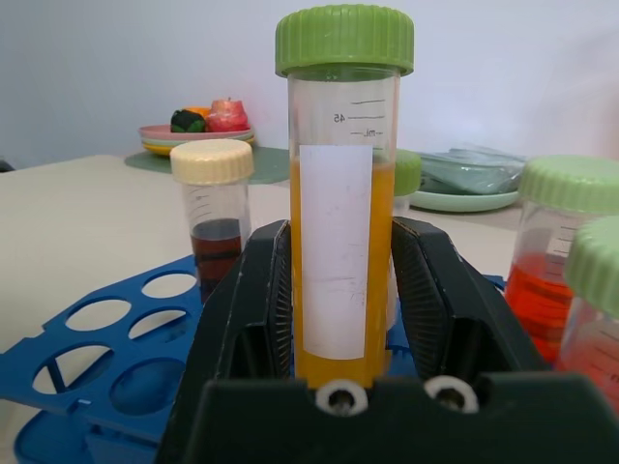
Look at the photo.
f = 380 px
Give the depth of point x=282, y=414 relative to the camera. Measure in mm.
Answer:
53 mm
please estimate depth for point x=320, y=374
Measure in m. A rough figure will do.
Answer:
0.11 m
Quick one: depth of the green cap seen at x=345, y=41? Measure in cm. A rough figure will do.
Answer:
8 cm
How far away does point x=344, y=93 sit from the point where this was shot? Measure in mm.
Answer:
85 mm
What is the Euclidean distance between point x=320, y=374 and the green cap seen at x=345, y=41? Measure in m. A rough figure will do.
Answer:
0.08 m
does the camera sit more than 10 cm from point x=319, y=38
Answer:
no
